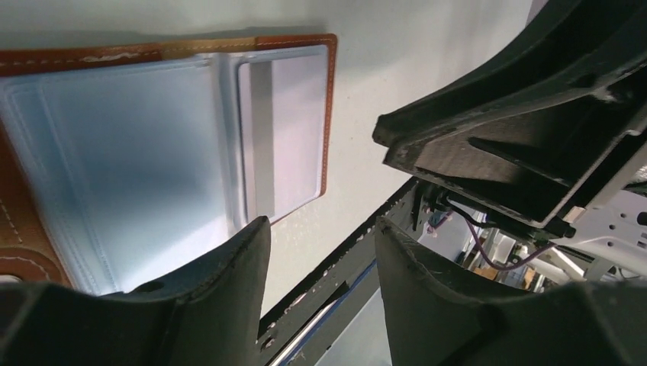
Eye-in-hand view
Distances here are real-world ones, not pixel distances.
The distance of the point at <274, 27> from the point at <322, 117> is about 61 millimeters.
The point at <420, 122> lies at roughly 149 millimeters from the camera.
The distance between the camera and the point at <291, 198> comes out to 200 millimeters.
